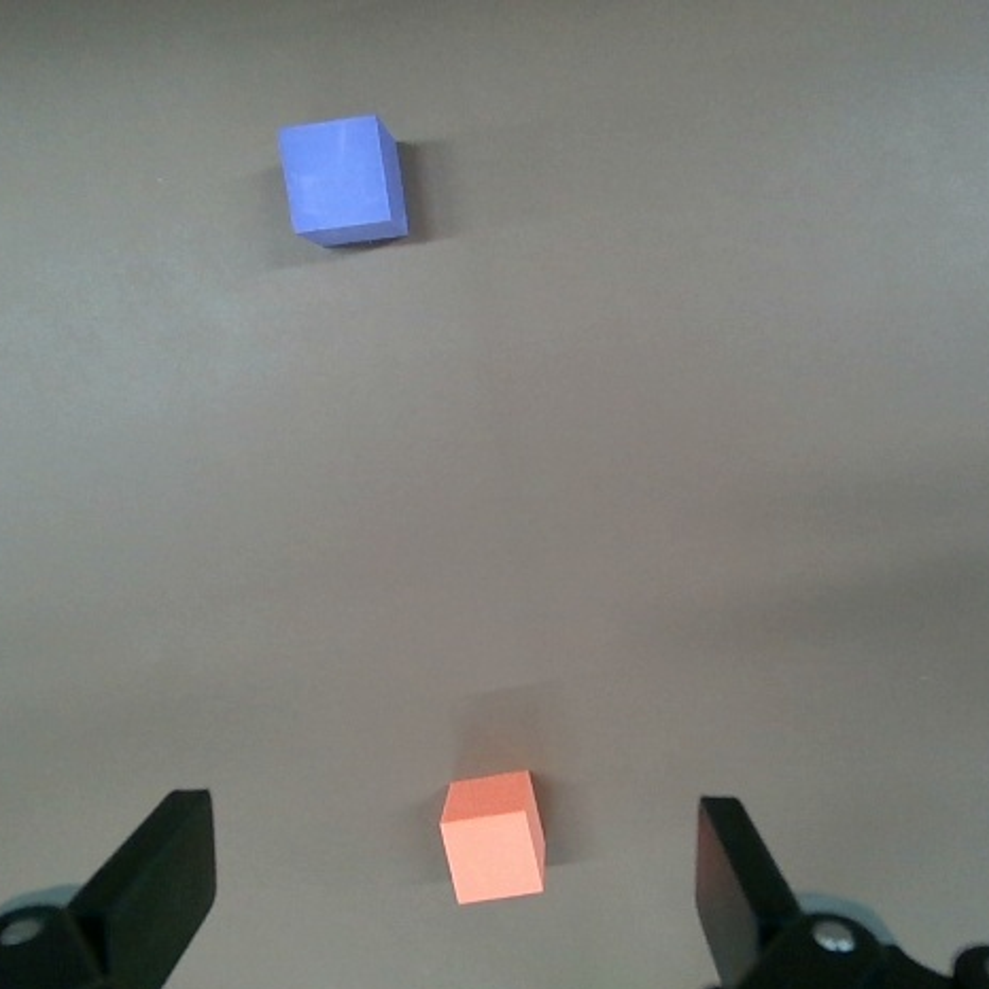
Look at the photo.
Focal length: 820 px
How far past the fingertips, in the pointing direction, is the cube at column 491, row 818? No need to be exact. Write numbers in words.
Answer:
Thirty-eight centimetres
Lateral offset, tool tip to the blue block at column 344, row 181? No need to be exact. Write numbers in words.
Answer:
Nine centimetres left
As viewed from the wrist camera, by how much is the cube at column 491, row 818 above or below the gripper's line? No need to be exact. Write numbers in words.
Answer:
Nineteen centimetres down
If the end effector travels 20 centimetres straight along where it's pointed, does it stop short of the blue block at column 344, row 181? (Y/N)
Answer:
Y
